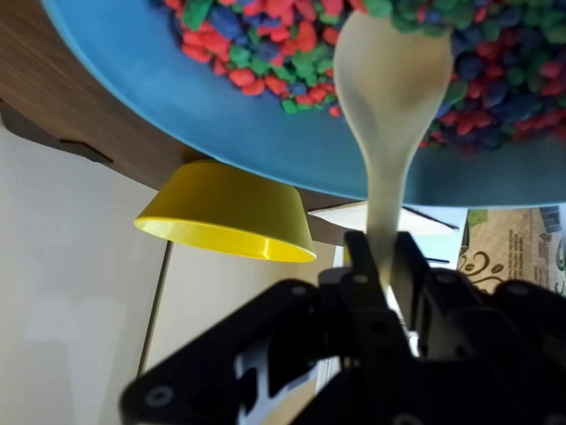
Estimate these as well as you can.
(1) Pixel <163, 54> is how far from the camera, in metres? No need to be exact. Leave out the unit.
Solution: 0.14
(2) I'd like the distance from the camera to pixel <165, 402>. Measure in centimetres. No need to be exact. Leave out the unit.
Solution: 8
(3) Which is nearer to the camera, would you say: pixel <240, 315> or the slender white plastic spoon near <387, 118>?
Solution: pixel <240, 315>
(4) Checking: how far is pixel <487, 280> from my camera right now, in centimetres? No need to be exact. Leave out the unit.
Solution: 29
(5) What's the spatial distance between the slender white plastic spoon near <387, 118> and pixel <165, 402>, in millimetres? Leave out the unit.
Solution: 108
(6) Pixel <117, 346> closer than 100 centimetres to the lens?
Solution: no
